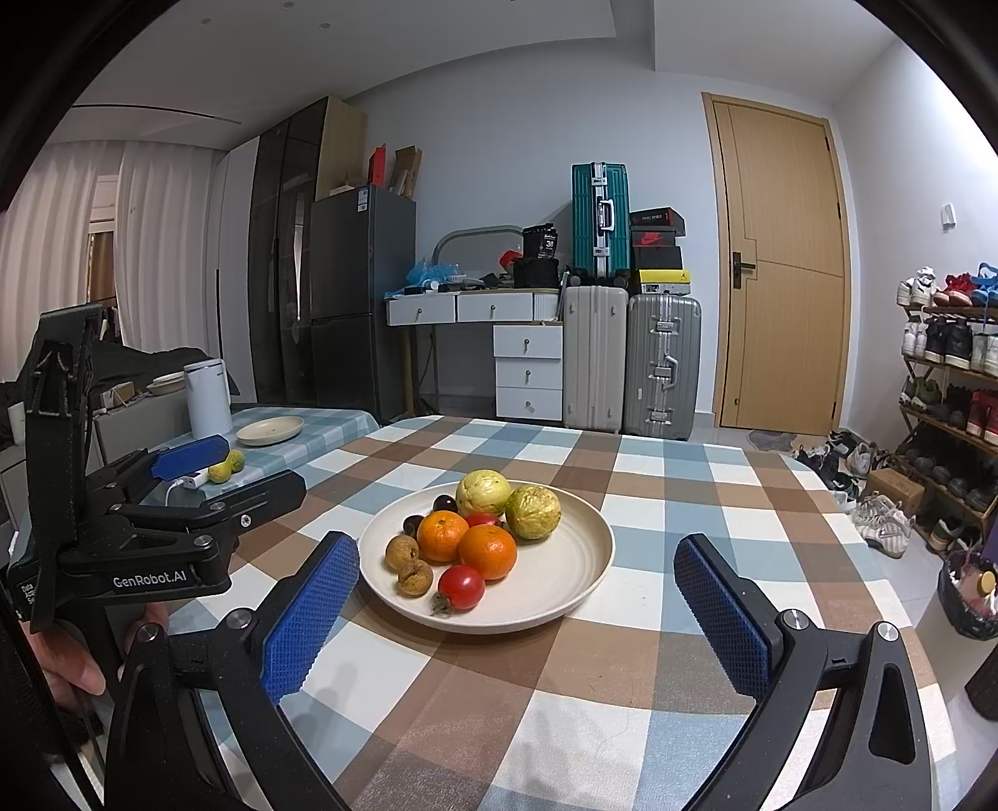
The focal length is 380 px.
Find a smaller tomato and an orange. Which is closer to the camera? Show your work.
Smaller tomato: pixel (462, 587), depth ≈ 23.1 cm
Orange: pixel (486, 547), depth ≈ 26.0 cm
Depths: 23.1 < 26.0
Answer: smaller tomato
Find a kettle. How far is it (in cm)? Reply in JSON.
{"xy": [206, 378], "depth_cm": 84.3}
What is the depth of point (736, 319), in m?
2.010
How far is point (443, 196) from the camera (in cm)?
221.5
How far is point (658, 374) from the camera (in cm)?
171.9
